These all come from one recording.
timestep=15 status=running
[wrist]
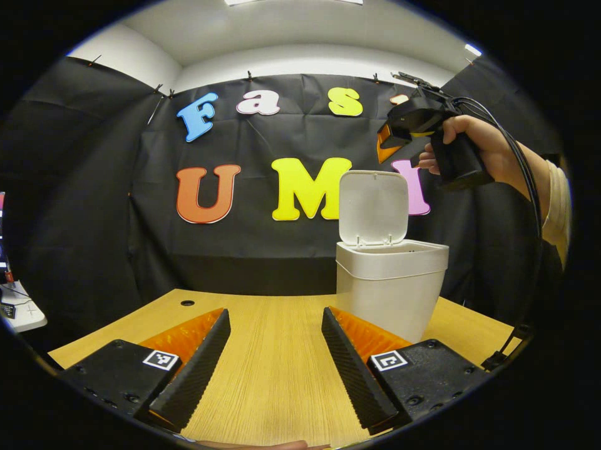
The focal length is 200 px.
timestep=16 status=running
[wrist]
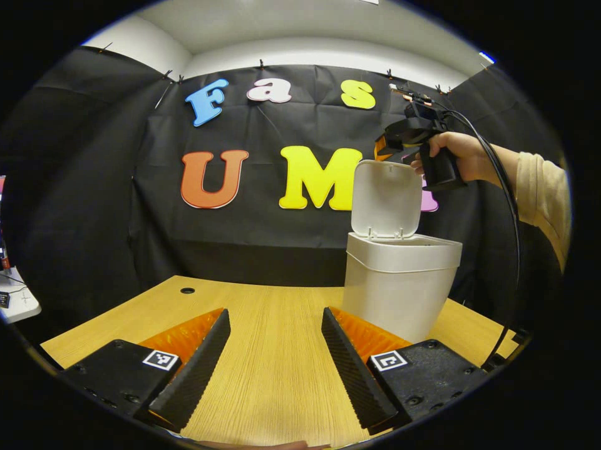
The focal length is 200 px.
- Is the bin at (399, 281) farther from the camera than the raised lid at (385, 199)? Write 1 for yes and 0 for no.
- 0
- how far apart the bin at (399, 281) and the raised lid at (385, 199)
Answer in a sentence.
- The straight-line distance between the bin at (399, 281) and the raised lid at (385, 199) is 24.0 centimetres.
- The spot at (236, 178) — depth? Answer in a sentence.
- Looking through the camera, the spot at (236, 178) is about 73.8 centimetres away.
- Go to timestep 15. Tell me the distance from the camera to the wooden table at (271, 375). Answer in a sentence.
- Along the camera's viewing axis, the wooden table at (271, 375) is 27.2 centimetres out.
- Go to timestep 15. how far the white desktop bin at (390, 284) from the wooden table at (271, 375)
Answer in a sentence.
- The real-world distance between the white desktop bin at (390, 284) and the wooden table at (271, 375) is approximately 28.8 centimetres.
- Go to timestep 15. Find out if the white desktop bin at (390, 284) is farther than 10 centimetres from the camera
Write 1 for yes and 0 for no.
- 1
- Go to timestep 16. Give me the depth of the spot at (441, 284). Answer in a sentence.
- The spot at (441, 284) is at a depth of 25.8 centimetres.
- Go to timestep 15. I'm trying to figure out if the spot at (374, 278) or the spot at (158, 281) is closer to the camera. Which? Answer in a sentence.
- In the comparison between the spot at (374, 278) and the spot at (158, 281), the closer to the camera is the spot at (374, 278).
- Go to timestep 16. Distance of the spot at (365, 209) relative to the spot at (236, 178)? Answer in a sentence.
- distance from the spot at (236, 178) to the spot at (365, 209) is roughly 52.6 centimetres
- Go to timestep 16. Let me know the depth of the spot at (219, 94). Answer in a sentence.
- As far as I can tell, the spot at (219, 94) is 70.6 centimetres from the camera.
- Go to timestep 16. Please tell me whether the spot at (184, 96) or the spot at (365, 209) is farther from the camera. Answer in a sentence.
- Between the spot at (365, 209) and the spot at (184, 96), the one that lies farther from the camera is the spot at (184, 96).
